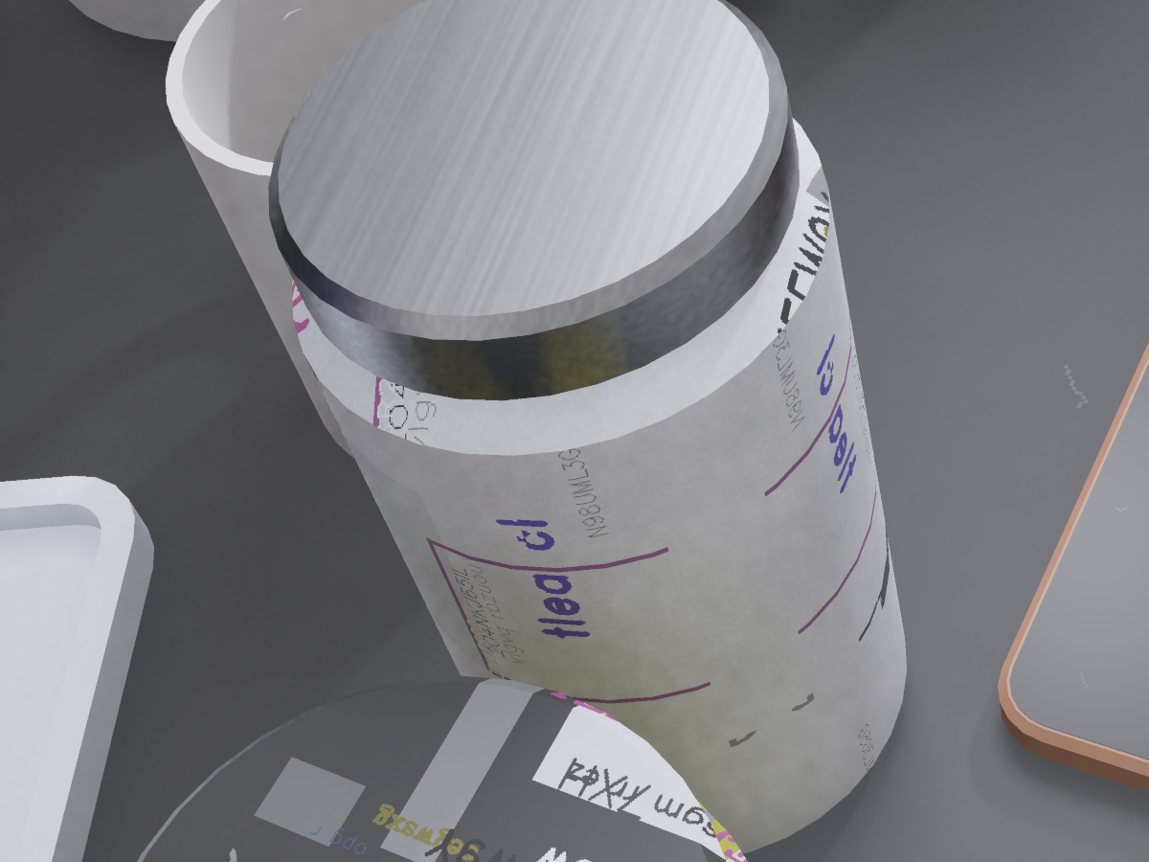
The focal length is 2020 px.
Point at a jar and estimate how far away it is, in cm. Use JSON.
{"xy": [607, 377], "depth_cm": 24.0}
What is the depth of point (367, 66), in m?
0.266
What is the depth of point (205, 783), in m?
0.249
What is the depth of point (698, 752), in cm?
30.0
